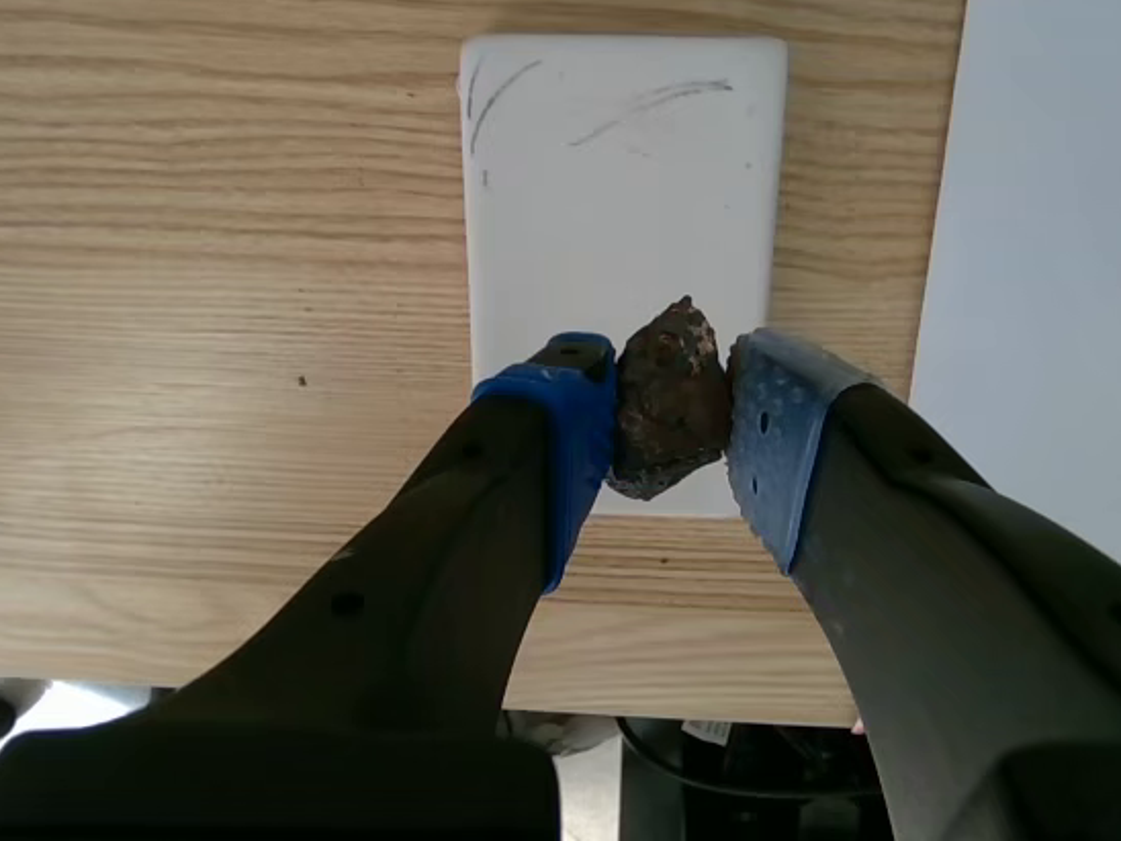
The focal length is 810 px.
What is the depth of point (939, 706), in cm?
8.7
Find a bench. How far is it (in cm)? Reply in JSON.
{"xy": [183, 168], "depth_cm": 17.0}
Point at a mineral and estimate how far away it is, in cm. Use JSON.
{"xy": [669, 395], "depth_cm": 13.2}
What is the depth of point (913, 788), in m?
0.093
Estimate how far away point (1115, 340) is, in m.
0.169
